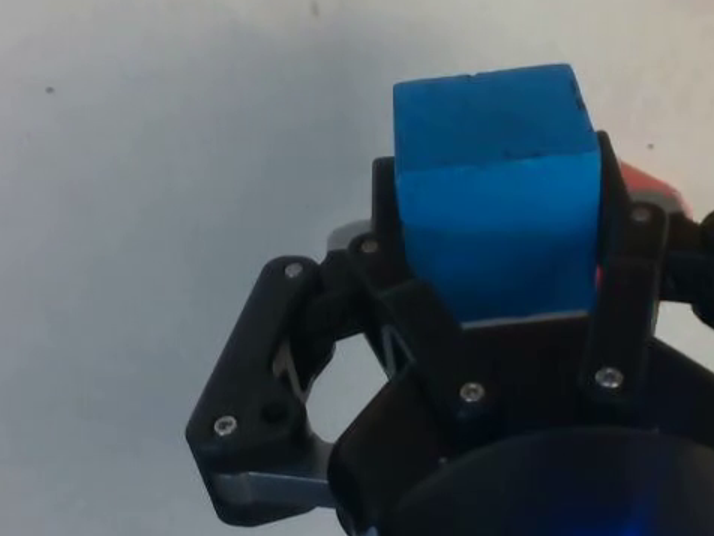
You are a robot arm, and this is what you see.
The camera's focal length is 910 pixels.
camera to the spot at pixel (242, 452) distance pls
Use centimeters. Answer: Looks like 14.9 cm.
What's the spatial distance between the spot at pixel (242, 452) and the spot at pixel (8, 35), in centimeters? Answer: Somewhere around 27.5 cm.
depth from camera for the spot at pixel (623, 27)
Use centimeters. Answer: About 36.5 cm.
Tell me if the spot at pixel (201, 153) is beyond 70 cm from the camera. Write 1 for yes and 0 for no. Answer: 0
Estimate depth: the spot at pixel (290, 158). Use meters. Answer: Approximately 0.400 m.
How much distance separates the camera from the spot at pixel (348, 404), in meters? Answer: Approximately 0.491 m.
